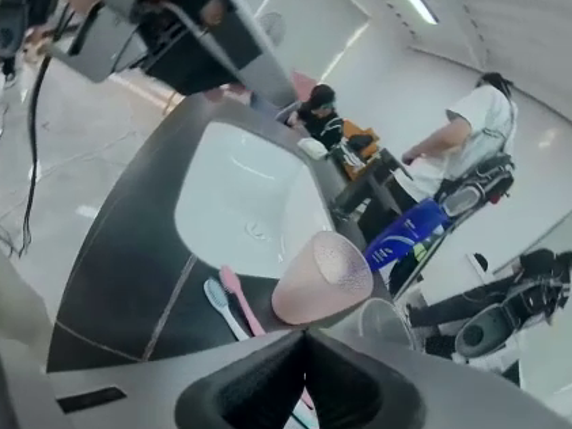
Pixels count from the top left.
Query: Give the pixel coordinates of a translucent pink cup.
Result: (321, 278)
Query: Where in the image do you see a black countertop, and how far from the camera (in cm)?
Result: (122, 278), 15 cm
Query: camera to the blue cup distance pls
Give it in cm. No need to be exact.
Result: I don't see the blue cup anywhere in the frame.
